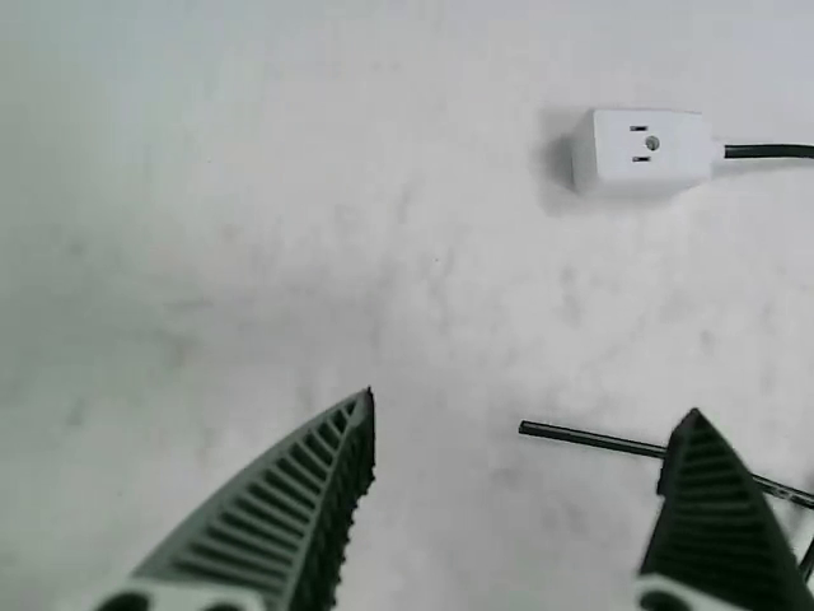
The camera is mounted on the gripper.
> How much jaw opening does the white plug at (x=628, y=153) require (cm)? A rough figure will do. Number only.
3
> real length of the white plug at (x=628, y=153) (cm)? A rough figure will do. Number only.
6
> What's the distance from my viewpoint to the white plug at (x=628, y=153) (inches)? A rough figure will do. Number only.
9
